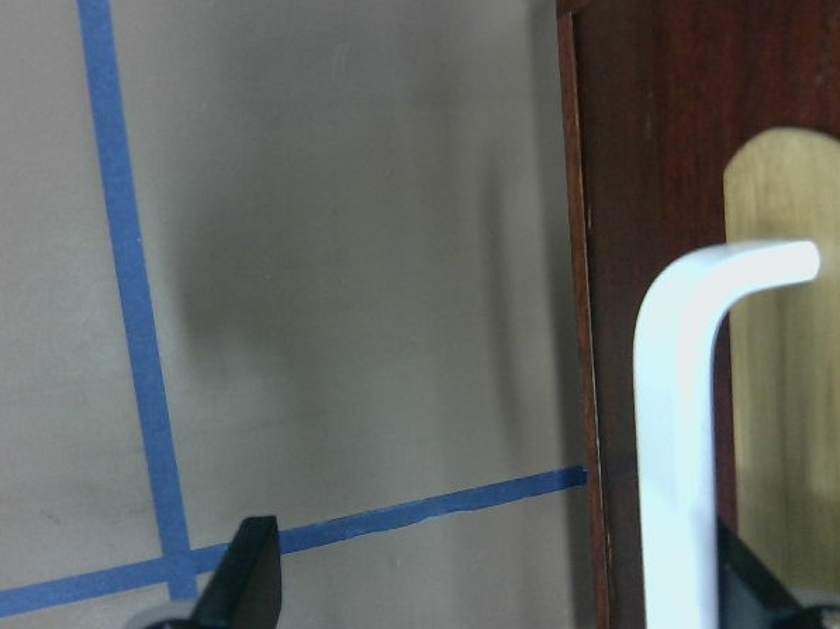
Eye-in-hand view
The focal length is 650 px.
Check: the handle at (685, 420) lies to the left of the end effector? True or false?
false

